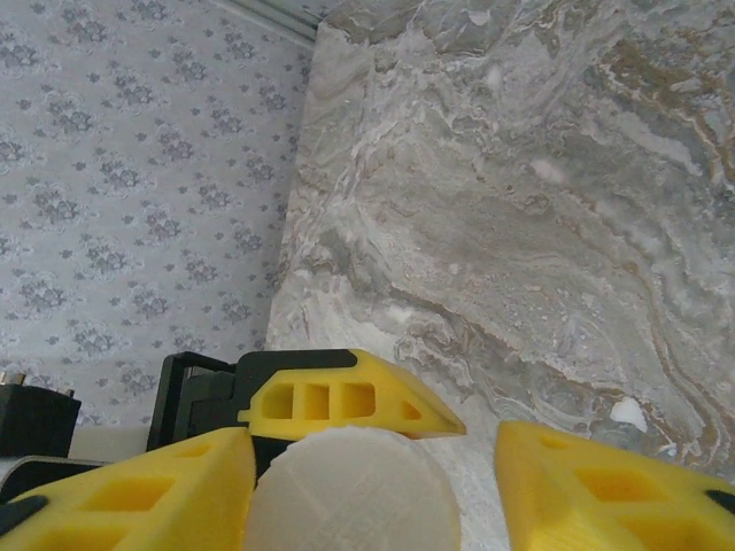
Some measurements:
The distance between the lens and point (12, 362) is 55.9 cm.
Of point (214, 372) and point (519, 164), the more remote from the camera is point (519, 164).
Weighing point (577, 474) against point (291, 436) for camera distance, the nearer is point (577, 474).
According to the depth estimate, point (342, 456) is 8.6 cm from the camera.
